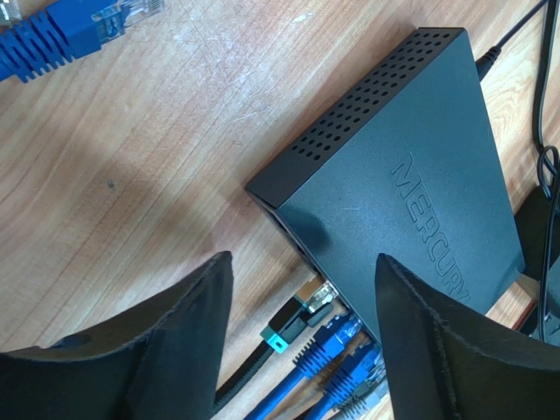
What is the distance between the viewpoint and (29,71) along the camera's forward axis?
0.344 feet

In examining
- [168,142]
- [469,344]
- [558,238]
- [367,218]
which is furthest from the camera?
[558,238]

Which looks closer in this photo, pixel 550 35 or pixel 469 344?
pixel 469 344

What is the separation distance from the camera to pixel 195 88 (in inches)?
5.36

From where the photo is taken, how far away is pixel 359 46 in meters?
0.16

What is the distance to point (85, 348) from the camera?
0.227 feet

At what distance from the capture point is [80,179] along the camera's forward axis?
0.423 ft

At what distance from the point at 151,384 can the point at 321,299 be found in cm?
10.6

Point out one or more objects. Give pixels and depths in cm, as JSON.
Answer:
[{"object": "loose blue plug", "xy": [81, 26], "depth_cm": 10.3}]

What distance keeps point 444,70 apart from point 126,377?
0.14 m

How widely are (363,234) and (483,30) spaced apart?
118 mm

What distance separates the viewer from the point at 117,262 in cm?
14.3

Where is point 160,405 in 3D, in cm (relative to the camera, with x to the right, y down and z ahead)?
(-2.2, 3.6, 7.8)

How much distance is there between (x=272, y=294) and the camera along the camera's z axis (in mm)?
182

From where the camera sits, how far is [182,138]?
0.14m

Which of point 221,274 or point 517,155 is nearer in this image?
point 221,274

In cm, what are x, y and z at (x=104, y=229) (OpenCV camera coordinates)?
(-5.6, 0.6, 13.8)

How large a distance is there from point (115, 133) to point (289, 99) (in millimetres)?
61
